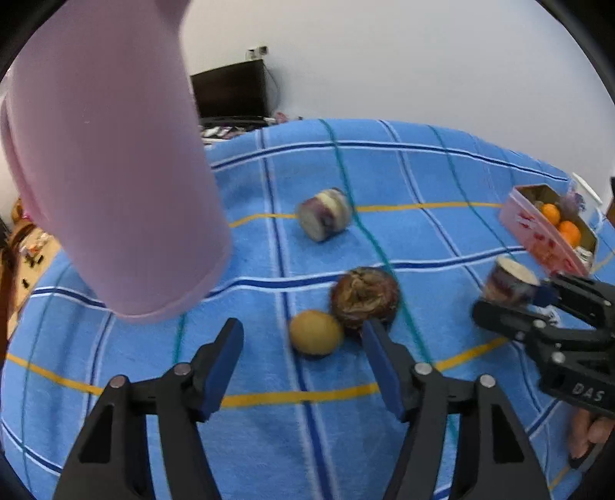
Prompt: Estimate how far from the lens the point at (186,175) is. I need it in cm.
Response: 12.1

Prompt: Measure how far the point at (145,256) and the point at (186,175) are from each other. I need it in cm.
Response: 5.4

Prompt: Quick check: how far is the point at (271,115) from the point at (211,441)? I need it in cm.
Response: 172.4

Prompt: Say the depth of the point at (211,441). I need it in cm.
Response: 9.0

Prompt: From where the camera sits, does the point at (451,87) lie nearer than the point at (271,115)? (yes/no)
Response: yes

